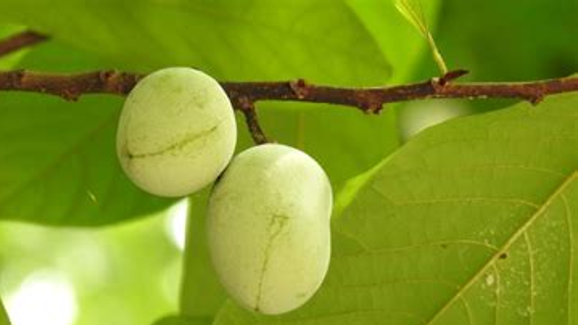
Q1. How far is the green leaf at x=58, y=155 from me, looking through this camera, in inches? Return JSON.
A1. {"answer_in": 44.4}

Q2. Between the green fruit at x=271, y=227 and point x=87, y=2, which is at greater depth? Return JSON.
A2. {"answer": "point x=87, y=2"}

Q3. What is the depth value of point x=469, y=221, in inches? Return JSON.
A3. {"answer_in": 33.3}

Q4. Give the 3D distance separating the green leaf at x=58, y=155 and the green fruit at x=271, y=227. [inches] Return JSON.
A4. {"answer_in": 15.4}

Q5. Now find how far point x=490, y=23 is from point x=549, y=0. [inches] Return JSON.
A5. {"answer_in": 2.4}

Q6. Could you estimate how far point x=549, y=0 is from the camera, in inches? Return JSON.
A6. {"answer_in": 52.8}

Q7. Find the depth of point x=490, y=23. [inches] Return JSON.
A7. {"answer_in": 51.4}

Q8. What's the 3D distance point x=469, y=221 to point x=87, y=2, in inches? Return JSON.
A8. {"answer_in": 7.8}

